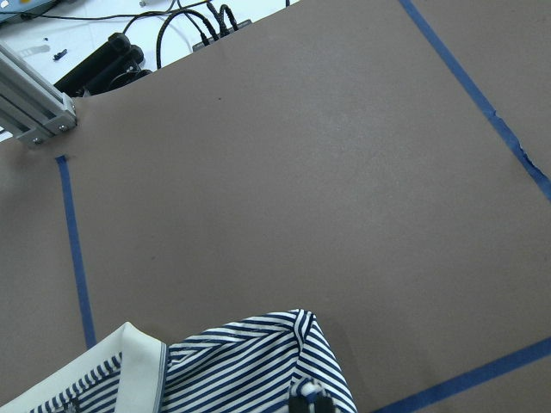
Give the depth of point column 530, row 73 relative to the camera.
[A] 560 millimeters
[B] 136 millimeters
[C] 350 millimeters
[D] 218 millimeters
[C] 350 millimeters
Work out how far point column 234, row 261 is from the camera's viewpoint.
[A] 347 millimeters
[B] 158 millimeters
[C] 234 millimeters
[A] 347 millimeters
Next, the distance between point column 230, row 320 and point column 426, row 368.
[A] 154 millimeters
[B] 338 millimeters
[A] 154 millimeters
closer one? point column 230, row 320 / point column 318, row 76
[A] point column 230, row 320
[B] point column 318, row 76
[A] point column 230, row 320
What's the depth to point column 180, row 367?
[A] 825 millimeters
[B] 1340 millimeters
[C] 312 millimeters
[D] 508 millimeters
[C] 312 millimeters
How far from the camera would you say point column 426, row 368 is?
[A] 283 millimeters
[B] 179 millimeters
[A] 283 millimeters
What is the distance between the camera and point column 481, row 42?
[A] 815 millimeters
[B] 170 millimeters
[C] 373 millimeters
[C] 373 millimeters
